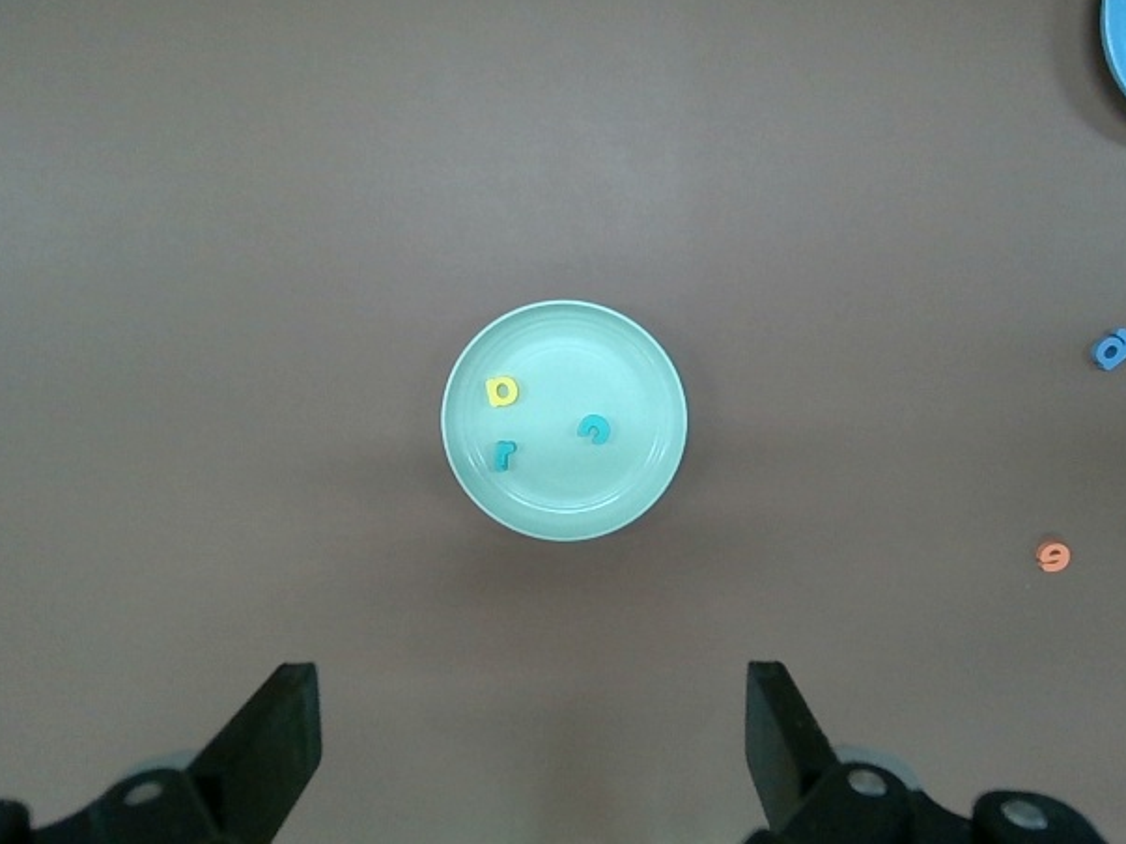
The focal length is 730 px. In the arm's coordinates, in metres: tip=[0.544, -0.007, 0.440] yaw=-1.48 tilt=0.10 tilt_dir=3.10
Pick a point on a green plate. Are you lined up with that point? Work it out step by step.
Green plate: pixel (564, 406)
Going straight down, the gripper lands at: (575, 379)
Gap right in the image ≈ -0.010 m
Gap up in the image ≈ -0.022 m
Image right, in the arm's axes = (cos(yaw), sin(yaw)) = (cos(-1.48), sin(-1.48)) = (0.091, -0.996)
Image up, in the arm's axes = (-sin(yaw), cos(yaw)) = (0.996, 0.091)
Move = gap right × image right + gap up × image up = -0.010 × (0.091, -0.996) + (-0.022) × (0.996, 0.091) = (-0.023, 0.008) m
Goal = tip + move = (0.544, -0.007) + (-0.023, 0.008) = (0.521, 0.001) m
Distance to move = √((-0.023)² + 0.008²) = 0.024 m
Lined up (within 0.02 m)? 0.024 ≥ 0.02, so no
